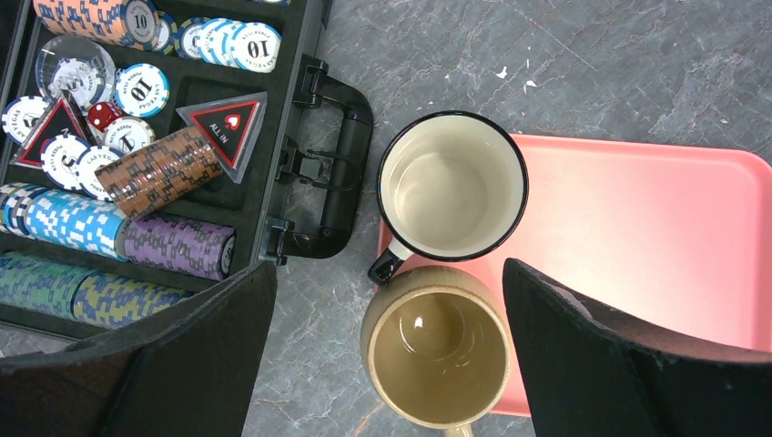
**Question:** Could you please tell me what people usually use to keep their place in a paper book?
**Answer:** A bookmark

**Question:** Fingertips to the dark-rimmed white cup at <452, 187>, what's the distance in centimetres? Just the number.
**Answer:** 17.8

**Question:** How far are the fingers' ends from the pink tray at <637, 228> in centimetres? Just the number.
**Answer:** 26.1

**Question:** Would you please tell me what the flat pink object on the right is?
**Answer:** It looks like a pink tray with rounded corners.

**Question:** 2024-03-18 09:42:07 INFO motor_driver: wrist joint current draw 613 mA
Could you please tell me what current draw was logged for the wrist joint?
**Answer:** The logged current draw for the wrist joint was 613 mA.

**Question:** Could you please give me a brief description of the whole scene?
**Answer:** Two cups sit close together on a grey, marbled surface, partly over a pink item on the right. To the left is an open black case holding colourful poker chips, a red die and triangular markers. Two dark gripper fingers reach in from the bottom of the view.

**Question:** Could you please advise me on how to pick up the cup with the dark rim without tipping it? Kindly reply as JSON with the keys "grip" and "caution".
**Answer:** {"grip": "Grasp it by the handle or around the sides of its body", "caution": "Keep it upright and lift slowly, in case there is any liquid inside"}

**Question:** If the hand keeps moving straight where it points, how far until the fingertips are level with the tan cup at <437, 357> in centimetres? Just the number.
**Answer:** 3.1

